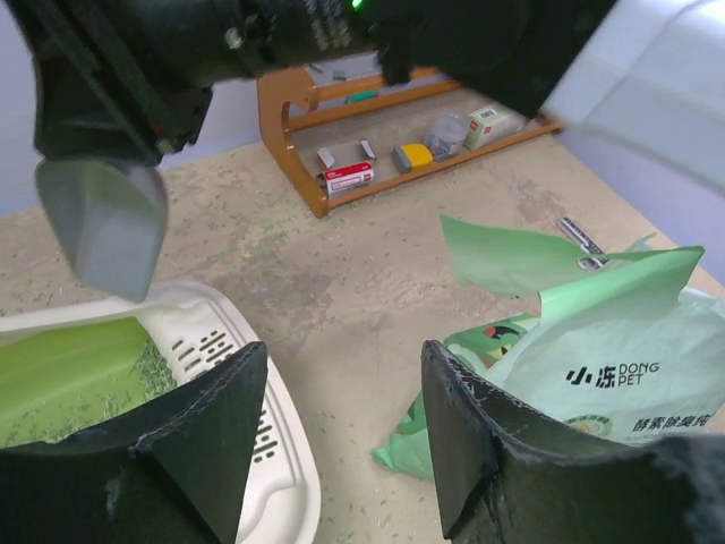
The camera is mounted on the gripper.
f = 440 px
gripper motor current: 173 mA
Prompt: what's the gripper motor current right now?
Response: the gripper motor current is 173 mA.

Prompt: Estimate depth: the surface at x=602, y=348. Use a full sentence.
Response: Seen from the camera, the surface at x=602, y=348 lies at a depth of 25.2 cm.

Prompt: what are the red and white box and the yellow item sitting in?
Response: the wooden rack

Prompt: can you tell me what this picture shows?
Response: a robot's dark gripper is over a speckled surface with a white litter-tray-like container holding green granules, an open pale green dong pet bag, and a wooden rack with small items at the back.

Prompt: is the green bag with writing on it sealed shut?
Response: no, the bag is open at the top.

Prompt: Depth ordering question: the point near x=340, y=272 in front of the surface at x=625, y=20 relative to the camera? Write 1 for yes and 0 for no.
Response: 0

